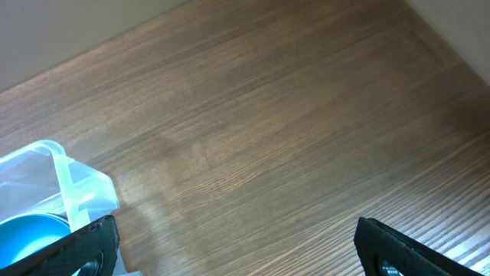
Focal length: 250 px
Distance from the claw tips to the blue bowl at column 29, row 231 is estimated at 16.3 inches.
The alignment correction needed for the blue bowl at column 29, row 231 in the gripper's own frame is 12.1 inches to the left and 7.8 inches down.
